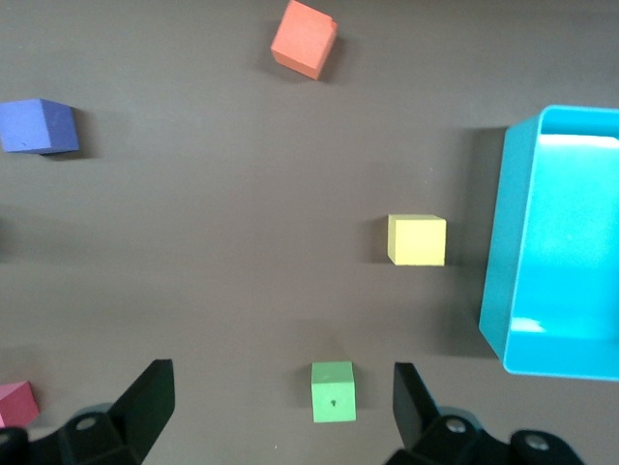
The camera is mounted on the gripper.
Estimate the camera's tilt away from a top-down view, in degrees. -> 10
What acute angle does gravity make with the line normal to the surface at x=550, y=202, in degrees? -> 1
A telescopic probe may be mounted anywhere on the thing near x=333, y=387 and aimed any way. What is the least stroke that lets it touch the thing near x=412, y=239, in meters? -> 0.17
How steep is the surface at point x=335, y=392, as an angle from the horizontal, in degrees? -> 1
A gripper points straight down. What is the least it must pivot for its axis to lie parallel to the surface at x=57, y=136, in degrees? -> 3
